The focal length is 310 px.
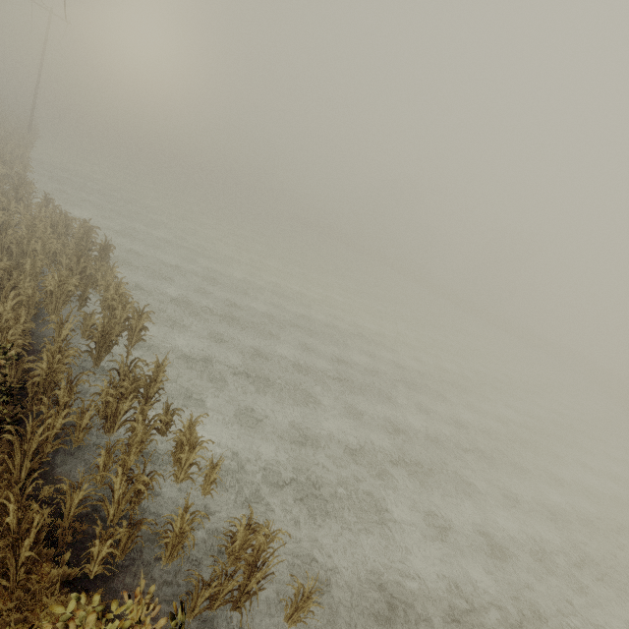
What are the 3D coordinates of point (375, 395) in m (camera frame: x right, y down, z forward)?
(3.15, 4.16, 16.14)

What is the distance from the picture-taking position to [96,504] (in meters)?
6.86

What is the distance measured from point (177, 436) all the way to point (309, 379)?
307 inches

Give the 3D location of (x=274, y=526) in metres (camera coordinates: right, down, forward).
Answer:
(-1.03, 5.47, 8.12)

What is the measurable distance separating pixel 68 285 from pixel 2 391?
5.94 m

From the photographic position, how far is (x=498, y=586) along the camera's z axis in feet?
30.3

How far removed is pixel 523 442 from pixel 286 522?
16.6 m

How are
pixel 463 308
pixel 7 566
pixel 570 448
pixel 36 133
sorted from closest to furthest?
pixel 7 566 < pixel 570 448 < pixel 36 133 < pixel 463 308

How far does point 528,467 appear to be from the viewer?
53.0ft

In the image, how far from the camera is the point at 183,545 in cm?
650

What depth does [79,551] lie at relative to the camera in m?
6.02

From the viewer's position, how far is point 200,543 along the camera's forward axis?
7.05 metres

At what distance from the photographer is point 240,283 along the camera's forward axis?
74.5 feet

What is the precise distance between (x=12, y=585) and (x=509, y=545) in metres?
13.4

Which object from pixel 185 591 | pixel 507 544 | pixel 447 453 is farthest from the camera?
pixel 447 453

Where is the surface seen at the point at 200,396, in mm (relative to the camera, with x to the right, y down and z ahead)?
(-4018, 2905, 11133)

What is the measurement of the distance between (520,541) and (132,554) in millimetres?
12515

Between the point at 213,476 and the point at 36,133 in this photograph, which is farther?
the point at 36,133

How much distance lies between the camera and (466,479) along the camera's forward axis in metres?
13.1

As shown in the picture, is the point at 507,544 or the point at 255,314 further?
the point at 255,314

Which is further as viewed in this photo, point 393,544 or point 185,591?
point 393,544
